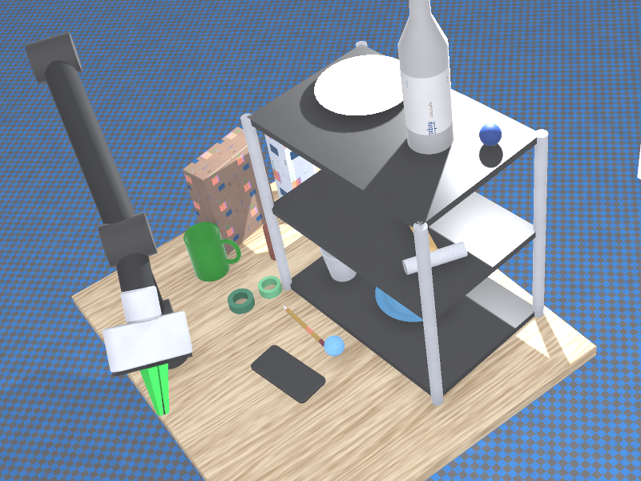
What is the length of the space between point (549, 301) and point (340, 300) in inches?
52.54

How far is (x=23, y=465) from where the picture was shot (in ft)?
9.695

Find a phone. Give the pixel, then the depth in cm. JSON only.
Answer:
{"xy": [288, 373], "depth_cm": 186.7}

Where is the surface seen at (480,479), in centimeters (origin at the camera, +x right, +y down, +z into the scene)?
(44.0, 65.8, 270.2)

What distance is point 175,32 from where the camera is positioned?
457.9cm

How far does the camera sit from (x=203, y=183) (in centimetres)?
198.8

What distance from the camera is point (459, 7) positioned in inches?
172.72

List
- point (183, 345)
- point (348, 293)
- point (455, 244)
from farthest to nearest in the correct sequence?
point (348, 293)
point (455, 244)
point (183, 345)

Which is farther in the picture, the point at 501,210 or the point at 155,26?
the point at 155,26

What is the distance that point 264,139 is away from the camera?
153.97 inches

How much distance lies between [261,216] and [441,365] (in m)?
0.573

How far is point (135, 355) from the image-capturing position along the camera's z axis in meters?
1.354

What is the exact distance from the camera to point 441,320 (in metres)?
1.900

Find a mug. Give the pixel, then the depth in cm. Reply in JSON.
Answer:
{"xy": [208, 251], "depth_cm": 202.3}

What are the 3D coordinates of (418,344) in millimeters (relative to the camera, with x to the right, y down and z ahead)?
(186, 197, 1866)

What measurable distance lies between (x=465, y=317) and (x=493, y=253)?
0.740 feet

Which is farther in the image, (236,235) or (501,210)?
(236,235)

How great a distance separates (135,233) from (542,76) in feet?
9.540

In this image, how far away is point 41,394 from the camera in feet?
10.311
